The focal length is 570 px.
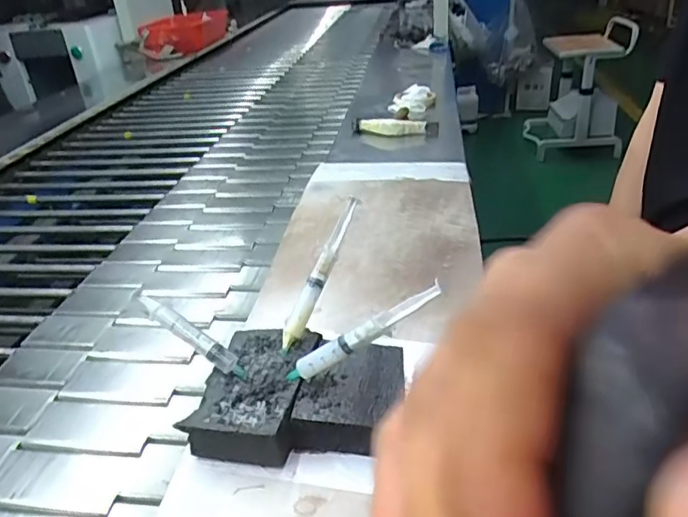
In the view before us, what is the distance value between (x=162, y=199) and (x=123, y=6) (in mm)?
1451

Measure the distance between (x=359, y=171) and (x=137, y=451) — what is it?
1.898ft

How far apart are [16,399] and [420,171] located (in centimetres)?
63.3

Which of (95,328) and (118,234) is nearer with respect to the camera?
(95,328)

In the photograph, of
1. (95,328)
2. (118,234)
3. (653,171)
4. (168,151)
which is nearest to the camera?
(95,328)

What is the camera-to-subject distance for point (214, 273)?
0.799 metres

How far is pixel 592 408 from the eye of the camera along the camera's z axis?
9.6 centimetres

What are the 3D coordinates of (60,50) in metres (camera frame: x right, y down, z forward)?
(-1.015, -0.745, 2.036)

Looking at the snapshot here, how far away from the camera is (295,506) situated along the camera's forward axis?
0.400 metres

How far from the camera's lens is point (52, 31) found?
1992 millimetres

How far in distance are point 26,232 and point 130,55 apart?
4.848ft

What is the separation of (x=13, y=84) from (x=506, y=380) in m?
2.479

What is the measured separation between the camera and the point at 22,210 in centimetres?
108.4

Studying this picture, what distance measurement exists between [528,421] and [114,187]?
1175mm

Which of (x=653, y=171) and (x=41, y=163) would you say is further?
(x=41, y=163)

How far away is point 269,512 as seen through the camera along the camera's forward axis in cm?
39.6

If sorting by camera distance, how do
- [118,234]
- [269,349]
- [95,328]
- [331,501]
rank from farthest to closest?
1. [118,234]
2. [95,328]
3. [269,349]
4. [331,501]

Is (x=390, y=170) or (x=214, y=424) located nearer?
(x=214, y=424)

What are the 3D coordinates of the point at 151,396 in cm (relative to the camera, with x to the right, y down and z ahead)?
(-20.0, 14.3, 59.1)

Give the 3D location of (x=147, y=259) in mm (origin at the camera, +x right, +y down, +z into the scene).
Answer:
(-296, 2, 857)

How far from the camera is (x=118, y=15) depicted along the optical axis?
2.162 m

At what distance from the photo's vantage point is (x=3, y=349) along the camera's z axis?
2.229 ft

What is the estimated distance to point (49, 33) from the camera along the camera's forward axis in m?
2.006
